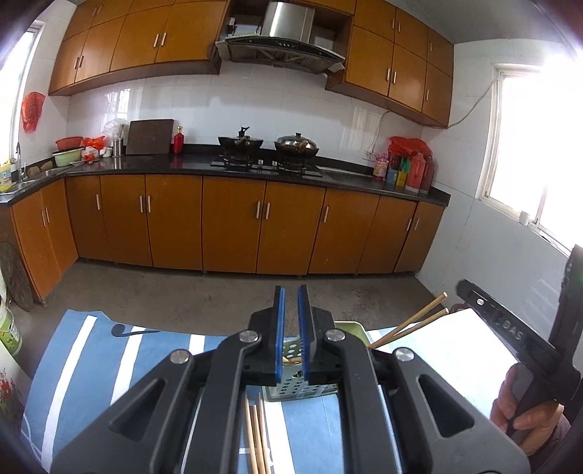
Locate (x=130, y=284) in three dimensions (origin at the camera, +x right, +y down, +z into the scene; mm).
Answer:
(-1126, 329, 1256)

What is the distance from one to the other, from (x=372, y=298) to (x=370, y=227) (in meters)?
0.554

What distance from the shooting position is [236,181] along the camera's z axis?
1.260m

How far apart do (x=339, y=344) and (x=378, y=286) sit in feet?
6.187

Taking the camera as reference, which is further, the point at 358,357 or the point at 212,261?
the point at 212,261

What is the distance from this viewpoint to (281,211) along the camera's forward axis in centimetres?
140.6

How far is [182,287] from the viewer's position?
1.385m

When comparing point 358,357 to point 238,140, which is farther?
point 238,140

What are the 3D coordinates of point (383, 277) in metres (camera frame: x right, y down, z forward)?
(0.855, 0.361, 1.908)

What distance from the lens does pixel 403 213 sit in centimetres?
158.8

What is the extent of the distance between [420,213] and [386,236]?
14.49 inches

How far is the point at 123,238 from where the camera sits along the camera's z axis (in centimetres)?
125.2

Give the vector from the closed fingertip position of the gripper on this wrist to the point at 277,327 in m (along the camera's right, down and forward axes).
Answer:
(-0.005, 0.000, -0.048)

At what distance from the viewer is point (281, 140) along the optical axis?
57.28 inches

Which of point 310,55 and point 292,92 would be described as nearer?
point 310,55

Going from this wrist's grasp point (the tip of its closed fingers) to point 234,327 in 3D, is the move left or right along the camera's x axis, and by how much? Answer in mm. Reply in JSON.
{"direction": "left", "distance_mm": 323}

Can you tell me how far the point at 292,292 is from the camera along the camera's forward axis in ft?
5.116

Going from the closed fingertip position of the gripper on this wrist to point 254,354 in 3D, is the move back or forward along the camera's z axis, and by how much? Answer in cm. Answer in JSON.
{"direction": "back", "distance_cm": 6.3}

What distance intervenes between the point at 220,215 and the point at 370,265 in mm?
1222

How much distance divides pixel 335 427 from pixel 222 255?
133.4 centimetres

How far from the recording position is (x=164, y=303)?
3.959 ft

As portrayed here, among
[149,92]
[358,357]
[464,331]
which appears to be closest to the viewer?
[358,357]

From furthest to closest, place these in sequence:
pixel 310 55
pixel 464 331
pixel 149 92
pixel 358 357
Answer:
pixel 149 92, pixel 310 55, pixel 464 331, pixel 358 357

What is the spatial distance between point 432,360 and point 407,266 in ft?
5.393

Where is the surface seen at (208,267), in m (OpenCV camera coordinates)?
(-0.582, 0.211, 1.496)

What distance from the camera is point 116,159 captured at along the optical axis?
1278mm

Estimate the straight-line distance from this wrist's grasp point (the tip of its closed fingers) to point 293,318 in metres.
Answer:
1.295
